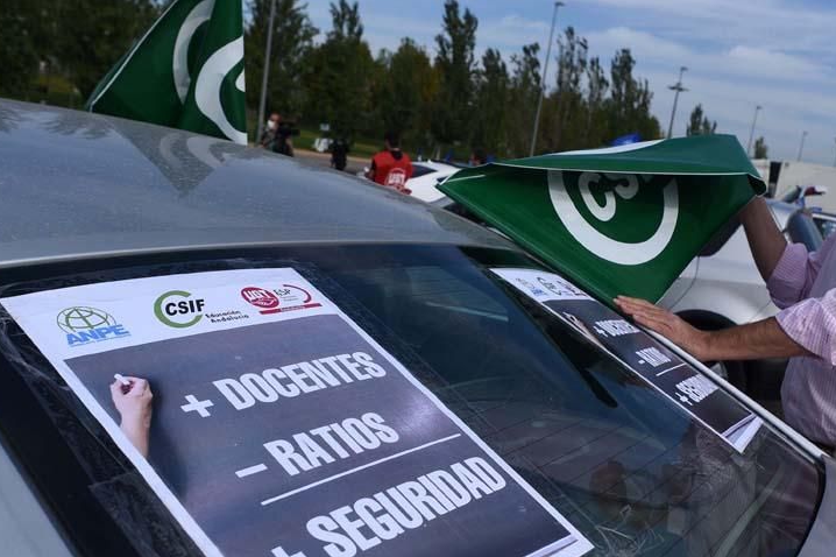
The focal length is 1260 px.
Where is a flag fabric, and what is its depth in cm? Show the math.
Position in the image: (616, 208)
Endpoints: (446, 194), (763, 191)
Size in the image = sqrt((763 - 446)^2 + (194 - 191)^2) = 317 px
Actual size: about 47.7 cm
Distance from the camera = focal length * actual size / size in the image = 1260 * 47.7 / 317 = 189.6 cm
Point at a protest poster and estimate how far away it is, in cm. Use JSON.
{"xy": [303, 464], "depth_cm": 113.2}
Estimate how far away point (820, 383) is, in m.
1.926
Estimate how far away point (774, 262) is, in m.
2.144
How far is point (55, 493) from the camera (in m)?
1.049
